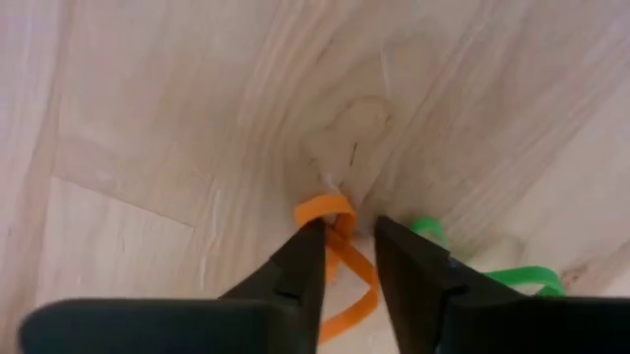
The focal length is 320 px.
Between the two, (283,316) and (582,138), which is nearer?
(283,316)

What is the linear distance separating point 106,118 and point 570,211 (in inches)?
5.79

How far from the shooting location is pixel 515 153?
96mm

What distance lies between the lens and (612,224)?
0.108 metres

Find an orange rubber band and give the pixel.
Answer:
(340, 258)

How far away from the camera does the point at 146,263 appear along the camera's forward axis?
0.111 meters

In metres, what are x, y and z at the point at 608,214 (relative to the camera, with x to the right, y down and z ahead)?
(0.098, 0.012, 0.106)

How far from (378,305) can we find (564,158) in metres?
0.078

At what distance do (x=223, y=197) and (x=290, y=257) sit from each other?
3.7cm

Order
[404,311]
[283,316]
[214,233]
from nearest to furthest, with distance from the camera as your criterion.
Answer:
[283,316] < [404,311] < [214,233]

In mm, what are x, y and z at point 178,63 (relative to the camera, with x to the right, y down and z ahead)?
(-36, -31, 83)

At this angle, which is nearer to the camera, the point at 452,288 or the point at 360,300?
the point at 452,288

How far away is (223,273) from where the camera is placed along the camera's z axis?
0.113m

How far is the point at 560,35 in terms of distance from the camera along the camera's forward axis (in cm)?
8.2

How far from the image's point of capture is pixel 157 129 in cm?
9.0

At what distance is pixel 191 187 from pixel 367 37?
67mm

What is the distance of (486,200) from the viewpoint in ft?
0.336

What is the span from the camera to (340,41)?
0.268 feet
